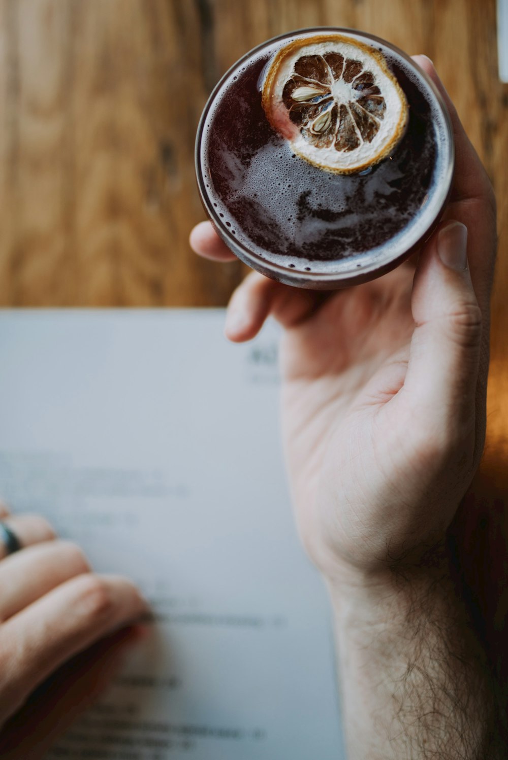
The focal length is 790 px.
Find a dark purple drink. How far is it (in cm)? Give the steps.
Pixel: (310, 196)
Endpoints: (198, 169), (447, 194)
Apparent span = √((447 − 198)² + (194 − 169)²) = 250 px
Actual span ≈ 8.9 cm
Distance from the camera = focal length × actual span / apparent span = 790 × 8.9 / 250 = 28.1 cm
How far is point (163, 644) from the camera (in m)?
0.410
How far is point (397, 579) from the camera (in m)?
0.322
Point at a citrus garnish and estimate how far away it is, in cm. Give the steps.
Pixel: (335, 102)
Endpoints: (275, 56), (392, 148)
Apparent span = √((392 − 275)² + (148 − 56)²) = 149 px
Actual span ≈ 5.4 cm
Distance from the camera = focal length × actual span / apparent span = 790 × 5.4 / 149 = 28.6 cm
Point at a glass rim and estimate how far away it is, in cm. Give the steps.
Pixel: (329, 275)
Endpoints: (320, 286), (338, 27)
Apparent span = √((338 − 320)² + (286 − 27)²) = 260 px
Actual span ≈ 9.1 cm
Distance from the camera = focal length × actual span / apparent span = 790 × 9.1 / 260 = 27.6 cm
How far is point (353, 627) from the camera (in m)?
0.344
